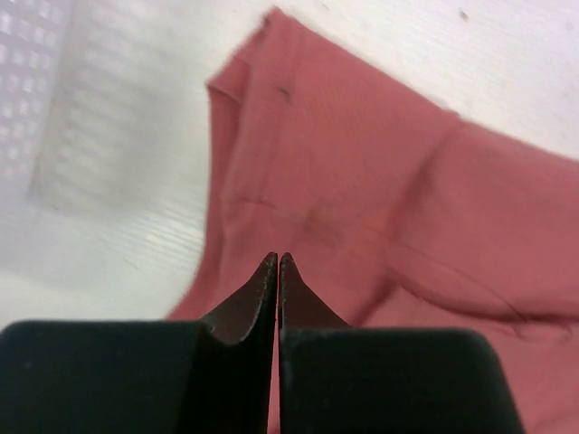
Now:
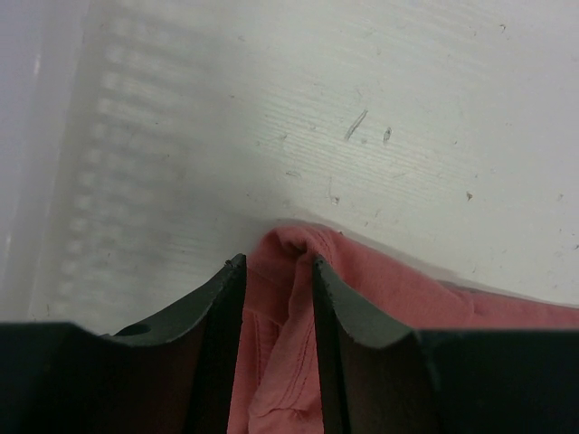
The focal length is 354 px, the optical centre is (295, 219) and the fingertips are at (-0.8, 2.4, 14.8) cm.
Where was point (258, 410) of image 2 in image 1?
[229, 197]
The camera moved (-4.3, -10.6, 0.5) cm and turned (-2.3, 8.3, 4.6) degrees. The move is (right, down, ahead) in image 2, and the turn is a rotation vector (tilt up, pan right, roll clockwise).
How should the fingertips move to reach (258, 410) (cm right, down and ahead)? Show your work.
Same point in image 1: (229, 197)
Lens distortion: small
With the camera's turn undone = (229, 197) rotated by (2.3, -8.3, -4.6) degrees = (172, 189)
Disparity in y = 189 − 410 = -221 px
Pixels from centre = 189 − 219 = -30 px
Depth = (focal length × move down − pixels from centre × move ahead) ÷ disparity = (354 × (-10.6) − (-30) × 0.5) ÷ (-221) = (-3752.4 − (-15)) ÷ (-221) = -3737.4 ÷ (-221) = 16.9 cm
Right of the camera = (x − centre x) × depth ÷ focal length = (258 − 295) × 16.9 ÷ 354 = -1.8 cm
Down from the camera = (y − centre y) × depth ÷ focal length = (410 − 219) × 16.9 ÷ 354 = 9.1 cm
From the fingertips = (right, down, depth) − fingertips = (-1.8, 9.1, 16.9) − (-0.8, 2.4, 14.8) = (-1.0, 6.7, 2.1) cm
Between the fingers? no
